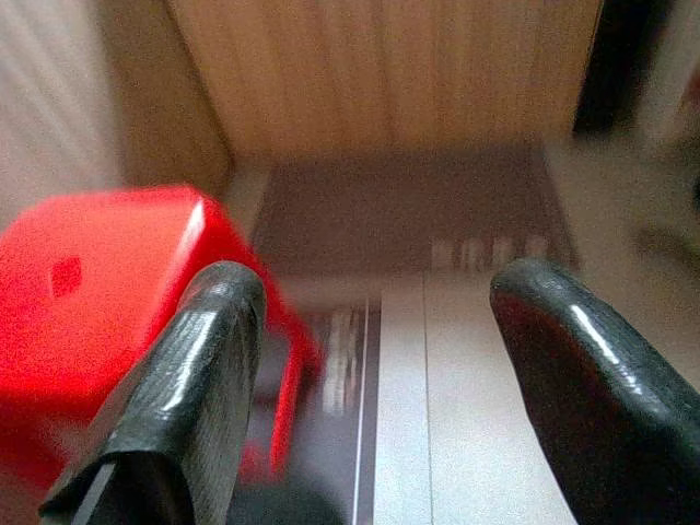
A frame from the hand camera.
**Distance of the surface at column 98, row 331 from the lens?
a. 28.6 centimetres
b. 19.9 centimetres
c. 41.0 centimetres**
c.

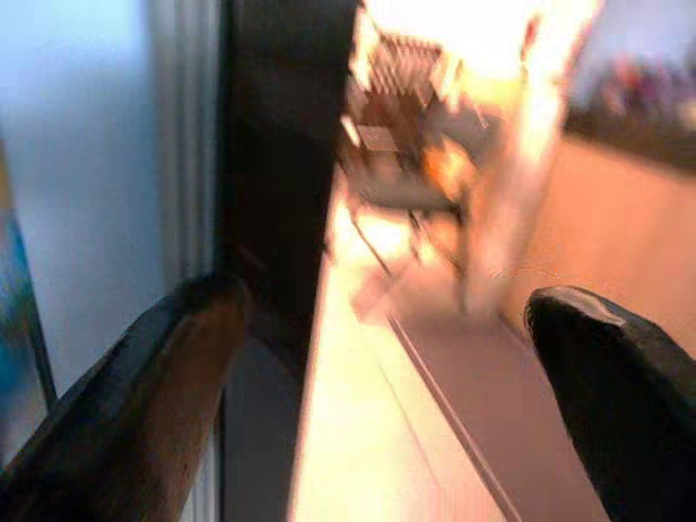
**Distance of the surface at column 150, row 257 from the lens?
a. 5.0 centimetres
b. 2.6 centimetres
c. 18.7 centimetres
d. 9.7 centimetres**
d.

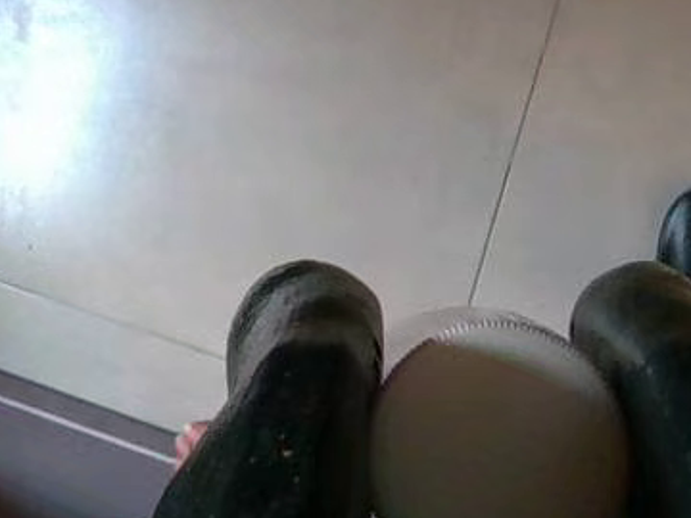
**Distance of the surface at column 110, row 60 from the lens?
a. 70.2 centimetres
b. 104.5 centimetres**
a.

